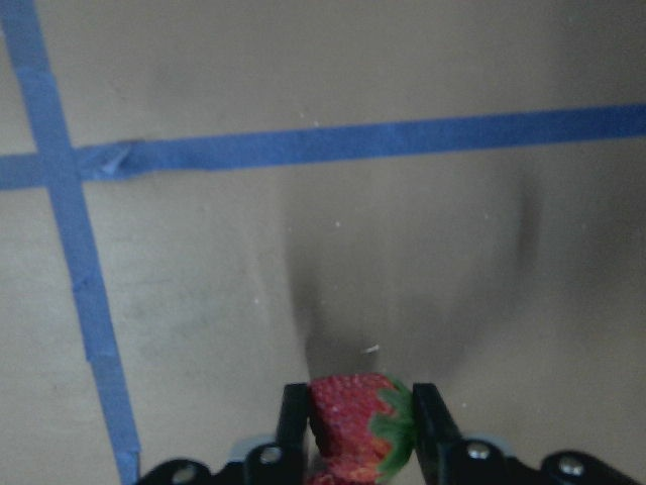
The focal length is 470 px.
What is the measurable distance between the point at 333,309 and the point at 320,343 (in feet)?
0.044

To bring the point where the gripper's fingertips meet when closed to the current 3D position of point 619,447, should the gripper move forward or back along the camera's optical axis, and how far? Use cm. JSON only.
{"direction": "forward", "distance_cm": 2.6}

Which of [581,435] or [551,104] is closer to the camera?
[551,104]

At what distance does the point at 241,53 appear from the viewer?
13.1 centimetres

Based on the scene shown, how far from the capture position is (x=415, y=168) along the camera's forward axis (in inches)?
5.70

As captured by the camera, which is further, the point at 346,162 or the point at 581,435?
the point at 581,435

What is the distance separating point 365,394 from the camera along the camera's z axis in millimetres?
137

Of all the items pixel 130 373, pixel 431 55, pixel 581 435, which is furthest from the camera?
pixel 581 435

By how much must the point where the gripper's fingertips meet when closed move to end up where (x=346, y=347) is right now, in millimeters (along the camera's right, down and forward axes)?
(-4, -22, 2)

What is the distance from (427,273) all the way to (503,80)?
0.209 ft

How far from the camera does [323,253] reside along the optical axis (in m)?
0.151

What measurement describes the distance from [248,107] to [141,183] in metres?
0.039

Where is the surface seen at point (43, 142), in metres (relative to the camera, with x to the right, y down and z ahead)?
(-0.081, -0.029, 0.134)

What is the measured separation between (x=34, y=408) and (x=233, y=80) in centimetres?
13.1

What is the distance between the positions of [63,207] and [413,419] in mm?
123

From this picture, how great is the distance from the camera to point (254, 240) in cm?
14.8

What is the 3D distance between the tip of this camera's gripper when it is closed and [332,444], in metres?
0.029

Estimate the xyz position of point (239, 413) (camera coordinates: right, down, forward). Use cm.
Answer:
(-3.0, 6.1, 16.8)

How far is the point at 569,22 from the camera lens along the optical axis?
5.29 inches

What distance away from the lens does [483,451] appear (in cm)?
11.2

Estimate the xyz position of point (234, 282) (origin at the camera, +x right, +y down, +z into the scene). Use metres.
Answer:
(-0.029, 0.012, 0.152)

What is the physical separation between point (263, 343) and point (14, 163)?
0.306ft

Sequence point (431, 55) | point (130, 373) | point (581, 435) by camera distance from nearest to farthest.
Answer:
point (431, 55) < point (130, 373) < point (581, 435)

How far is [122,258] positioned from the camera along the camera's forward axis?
14.7 cm

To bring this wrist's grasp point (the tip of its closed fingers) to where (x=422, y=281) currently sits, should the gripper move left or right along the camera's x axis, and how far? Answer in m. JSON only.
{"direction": "right", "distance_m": 0.021}

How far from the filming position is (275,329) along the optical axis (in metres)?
0.159
